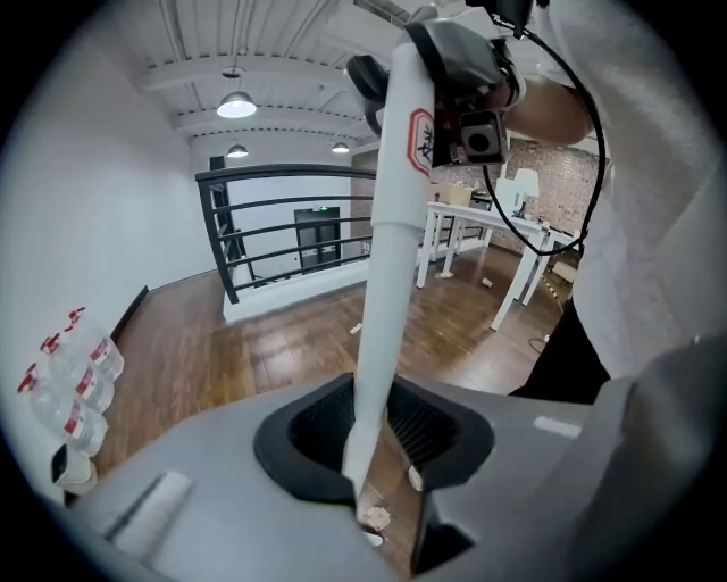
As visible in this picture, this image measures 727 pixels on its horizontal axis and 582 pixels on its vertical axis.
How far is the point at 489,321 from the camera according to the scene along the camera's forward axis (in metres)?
1.192

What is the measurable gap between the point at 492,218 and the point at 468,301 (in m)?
0.765

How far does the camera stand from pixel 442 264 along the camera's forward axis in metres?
2.176

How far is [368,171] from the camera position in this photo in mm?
1256

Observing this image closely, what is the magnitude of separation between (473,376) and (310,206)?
7018 millimetres

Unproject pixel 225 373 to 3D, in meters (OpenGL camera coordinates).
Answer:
(-0.766, -0.454, -0.718)

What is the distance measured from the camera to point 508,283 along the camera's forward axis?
178.7 cm

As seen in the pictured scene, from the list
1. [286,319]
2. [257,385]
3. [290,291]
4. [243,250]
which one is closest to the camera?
[257,385]

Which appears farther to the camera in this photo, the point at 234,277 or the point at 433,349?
the point at 234,277

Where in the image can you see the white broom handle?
[385, 284]

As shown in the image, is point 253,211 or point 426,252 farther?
point 253,211

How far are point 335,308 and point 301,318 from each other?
0.263 m

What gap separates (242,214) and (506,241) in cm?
709.9

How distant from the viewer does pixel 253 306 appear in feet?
3.766

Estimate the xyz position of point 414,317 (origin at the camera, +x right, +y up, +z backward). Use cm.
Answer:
(34.2, -20.6, -122.2)

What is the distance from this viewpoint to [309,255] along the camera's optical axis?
6830 mm

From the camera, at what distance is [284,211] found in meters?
5.359

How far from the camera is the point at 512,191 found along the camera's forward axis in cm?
80.0
